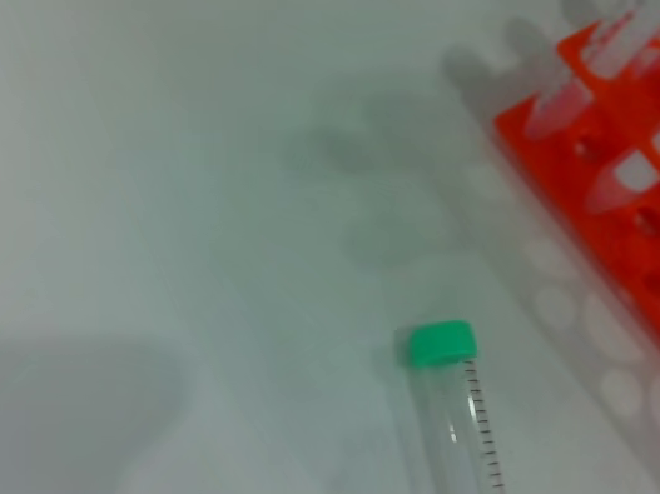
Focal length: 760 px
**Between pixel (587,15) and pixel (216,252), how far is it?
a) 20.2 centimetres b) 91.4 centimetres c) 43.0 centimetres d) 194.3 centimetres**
a) 20.2 centimetres

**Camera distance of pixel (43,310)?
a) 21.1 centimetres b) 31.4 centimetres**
a) 21.1 centimetres

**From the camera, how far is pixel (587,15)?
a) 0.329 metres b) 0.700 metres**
a) 0.329 metres

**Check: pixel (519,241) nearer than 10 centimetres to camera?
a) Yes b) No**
b) No

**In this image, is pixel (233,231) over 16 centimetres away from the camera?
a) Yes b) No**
a) Yes

